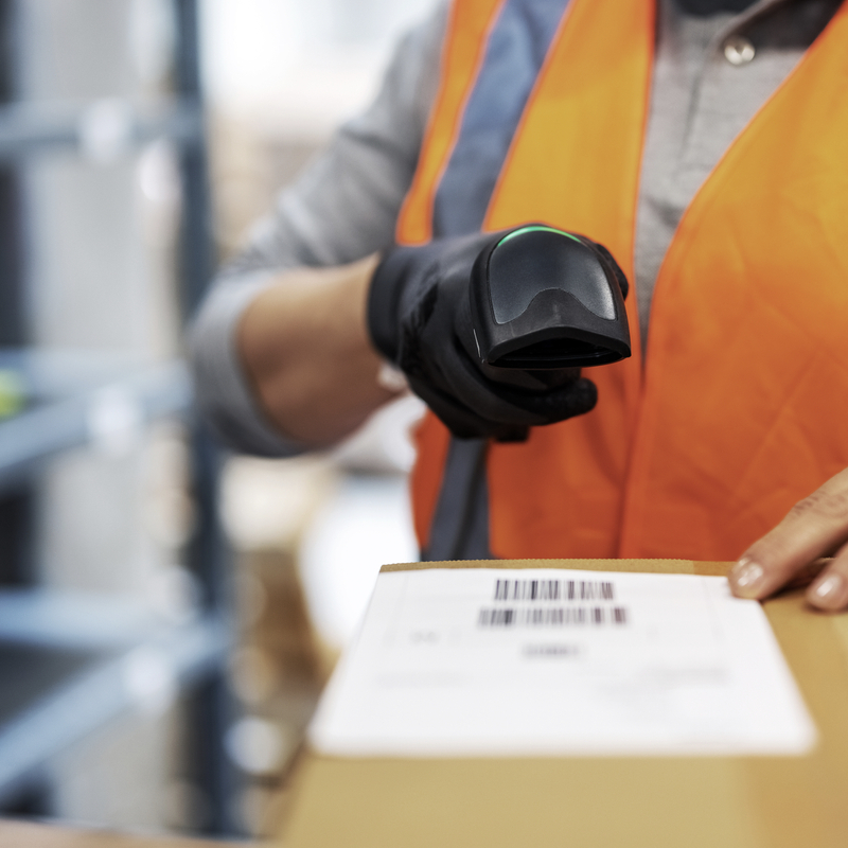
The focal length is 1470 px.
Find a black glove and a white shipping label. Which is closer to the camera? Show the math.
Black glove: at (451, 345), depth ≈ 71.7 cm
White shipping label: at (561, 670), depth ≈ 55.2 cm
Comparison: 55.2 < 71.7
Closer: white shipping label
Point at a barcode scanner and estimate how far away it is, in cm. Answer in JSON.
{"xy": [547, 301], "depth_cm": 65.1}
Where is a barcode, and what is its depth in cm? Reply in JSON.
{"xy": [552, 616], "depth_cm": 58.9}
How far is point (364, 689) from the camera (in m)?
0.549
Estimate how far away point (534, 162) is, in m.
0.806
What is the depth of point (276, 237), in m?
1.056
